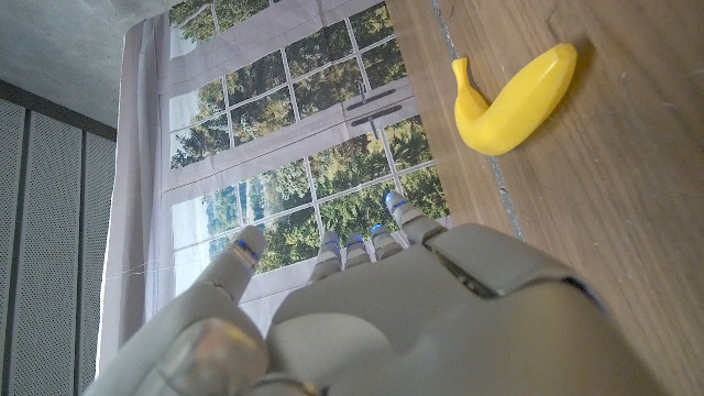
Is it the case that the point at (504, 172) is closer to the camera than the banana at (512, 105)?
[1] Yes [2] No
2
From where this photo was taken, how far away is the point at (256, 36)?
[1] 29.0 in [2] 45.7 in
1
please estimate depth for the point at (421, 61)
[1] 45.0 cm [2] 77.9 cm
1
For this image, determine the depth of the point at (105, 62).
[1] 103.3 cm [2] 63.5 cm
1
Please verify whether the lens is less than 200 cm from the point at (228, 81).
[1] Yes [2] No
1
